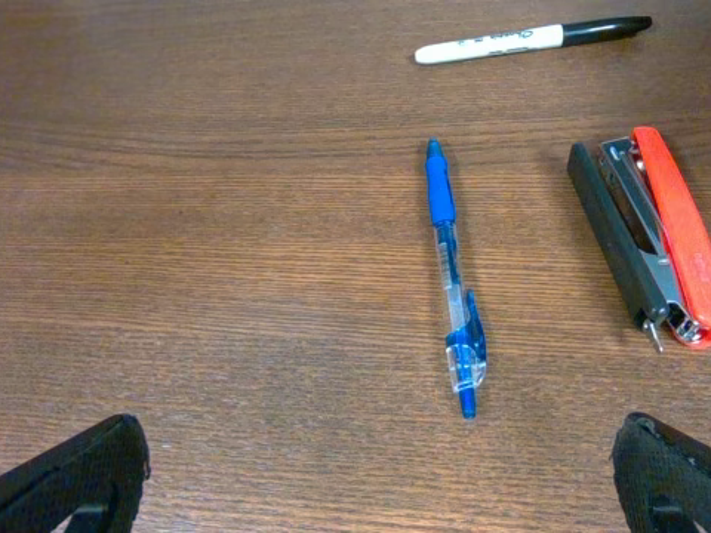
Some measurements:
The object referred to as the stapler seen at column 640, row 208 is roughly 10 cm long.
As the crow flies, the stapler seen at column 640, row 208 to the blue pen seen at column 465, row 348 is 10 cm.
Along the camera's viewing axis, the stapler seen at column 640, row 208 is 20 cm out.
